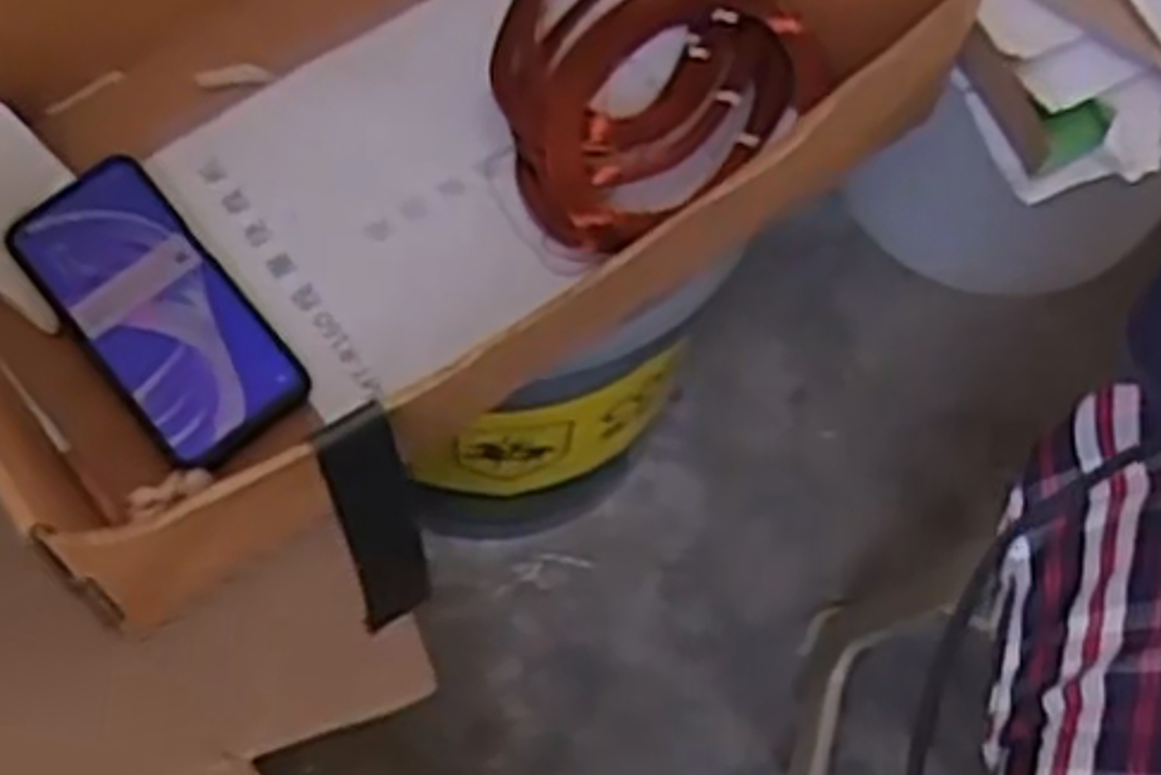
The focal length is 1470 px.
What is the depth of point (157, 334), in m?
0.718
